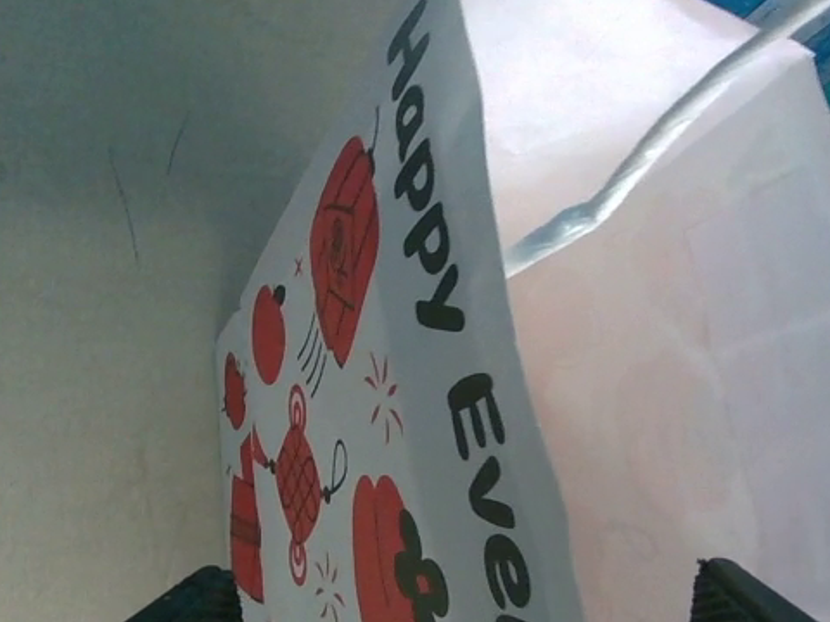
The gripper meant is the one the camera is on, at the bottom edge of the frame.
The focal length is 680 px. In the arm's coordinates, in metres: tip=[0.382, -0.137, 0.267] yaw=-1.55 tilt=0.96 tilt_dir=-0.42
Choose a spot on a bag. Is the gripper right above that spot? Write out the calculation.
Bag: pixel (486, 476)
Spot straight below the gripper: (177, 615)
Gap right in the image ≈ 0.012 m
Gap up in the image ≈ 0.021 m
Image right, in the arm's axes = (cos(yaw), sin(yaw)) = (cos(-1.55), sin(-1.55)) = (0.021, -1.000)
Image up, in the arm's axes = (-sin(yaw), cos(yaw)) = (1.000, 0.021)
Move = gap right × image right + gap up × image up = 0.012 × (0.021, -1.000) + 0.021 × (1.000, 0.021) = (0.021, -0.012) m
New position = tip + move = (0.382, -0.137) + (0.021, -0.012) = (0.403, -0.149) m
Length of the move = √(0.021² + (-0.012)²) = 0.024 m
Lined up (within 0.02 m)? 0.024 ≥ 0.02, so no
